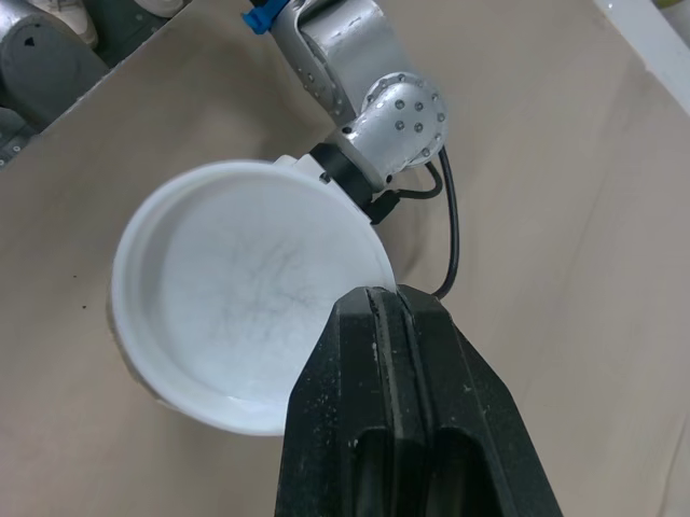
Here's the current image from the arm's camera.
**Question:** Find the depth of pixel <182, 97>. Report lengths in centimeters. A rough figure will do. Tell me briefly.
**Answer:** The distance from the camera to pixel <182, 97> is 28 cm.

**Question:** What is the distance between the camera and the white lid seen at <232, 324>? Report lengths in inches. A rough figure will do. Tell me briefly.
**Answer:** The white lid seen at <232, 324> has a depth from the camera of 4 in.

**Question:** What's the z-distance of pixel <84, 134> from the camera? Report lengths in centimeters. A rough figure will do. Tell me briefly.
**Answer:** Pixel <84, 134> sits 25 cm from the camera.

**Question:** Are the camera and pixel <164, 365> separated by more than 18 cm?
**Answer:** no

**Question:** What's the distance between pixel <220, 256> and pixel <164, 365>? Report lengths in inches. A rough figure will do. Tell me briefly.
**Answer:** The segment joining pixel <220, 256> and pixel <164, 365> has a length of 1 in.

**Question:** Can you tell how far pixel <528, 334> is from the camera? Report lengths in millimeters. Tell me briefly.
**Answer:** From where the picture was taken, pixel <528, 334> is about 376 mm away.

